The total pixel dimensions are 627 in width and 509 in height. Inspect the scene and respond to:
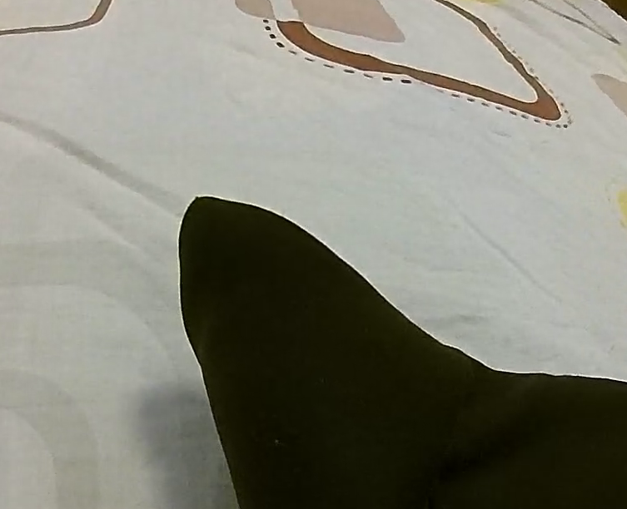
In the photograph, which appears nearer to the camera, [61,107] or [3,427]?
[3,427]

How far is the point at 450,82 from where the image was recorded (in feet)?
1.10

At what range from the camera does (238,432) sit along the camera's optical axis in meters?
0.10

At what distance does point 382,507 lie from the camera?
0.09 m

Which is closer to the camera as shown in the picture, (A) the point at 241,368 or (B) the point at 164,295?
(A) the point at 241,368

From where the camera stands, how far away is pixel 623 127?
1.352 ft

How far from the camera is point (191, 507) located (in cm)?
11.6

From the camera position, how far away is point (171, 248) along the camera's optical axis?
174mm

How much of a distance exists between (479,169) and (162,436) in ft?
0.69

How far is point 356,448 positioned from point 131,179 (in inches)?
5.72

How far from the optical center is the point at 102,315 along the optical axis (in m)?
0.15

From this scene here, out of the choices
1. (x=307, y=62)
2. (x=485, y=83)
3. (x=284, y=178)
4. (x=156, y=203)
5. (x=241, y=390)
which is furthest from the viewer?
(x=485, y=83)

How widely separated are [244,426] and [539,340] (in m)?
0.14

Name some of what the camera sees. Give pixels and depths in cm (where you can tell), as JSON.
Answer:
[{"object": "bed sheet", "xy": [22, 180], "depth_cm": 18.1}, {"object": "black pants", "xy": [356, 406]}]

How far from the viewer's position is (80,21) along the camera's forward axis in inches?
11.27

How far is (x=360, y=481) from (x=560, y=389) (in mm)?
103

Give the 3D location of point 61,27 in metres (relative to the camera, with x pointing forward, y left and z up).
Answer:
(0.277, 0.162, 0.154)

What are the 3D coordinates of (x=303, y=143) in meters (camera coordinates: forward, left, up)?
(0.235, 0.005, 0.052)
